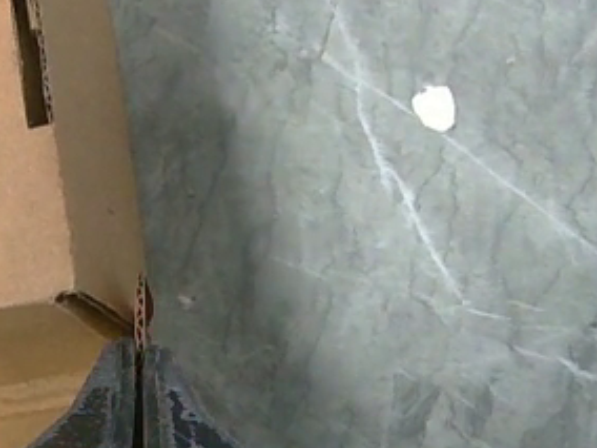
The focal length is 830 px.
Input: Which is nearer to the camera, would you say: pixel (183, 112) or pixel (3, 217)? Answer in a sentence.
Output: Pretty sure it's pixel (3, 217).
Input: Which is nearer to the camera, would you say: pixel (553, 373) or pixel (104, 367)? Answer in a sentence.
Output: Pretty sure it's pixel (104, 367).
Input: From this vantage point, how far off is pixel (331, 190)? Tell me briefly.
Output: Looks like 7.3 inches.
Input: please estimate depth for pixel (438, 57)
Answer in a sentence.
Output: The depth is 7.6 inches.
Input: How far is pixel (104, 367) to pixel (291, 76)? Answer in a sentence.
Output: My estimate is 3.6 inches.
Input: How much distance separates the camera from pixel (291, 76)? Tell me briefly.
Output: Close to 7.7 inches.
